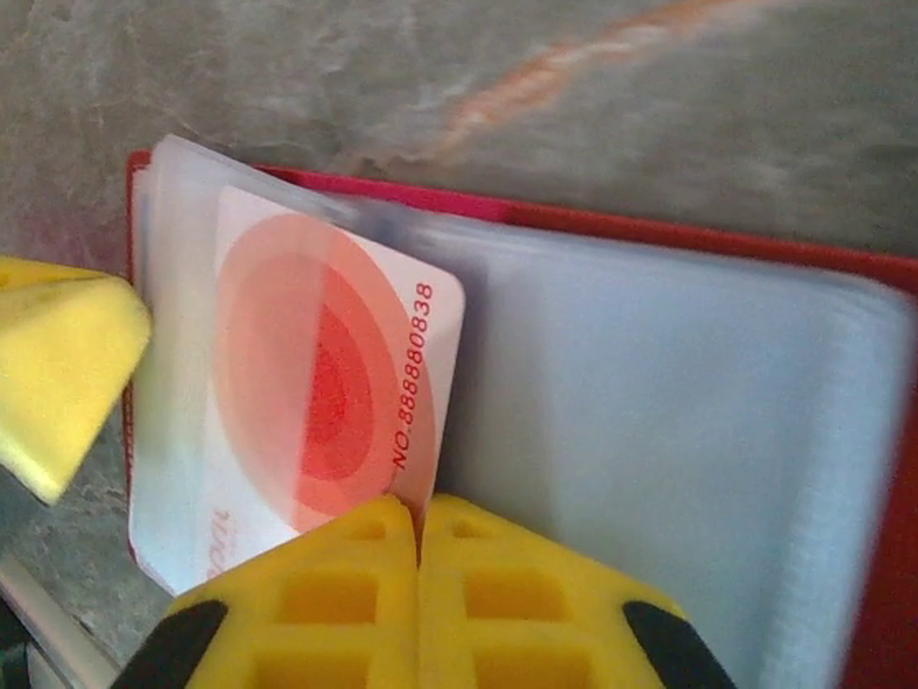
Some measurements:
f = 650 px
lateral offset of the pale card at <311, 375> from the gripper fingers in centimetres? Reply in plain English.
Answer: Should be 1.8 cm left.
Up or down from the gripper's aim in the wrist cam: how far to the pale card at <311, 375> in centimetres? Reply in plain English.
Answer: That's 1.6 cm up, gripper frame.
Would the gripper still be short of the pale card at <311, 375> after advancing 3 cm in the direction it points? Reply YES or NO.
Answer: NO
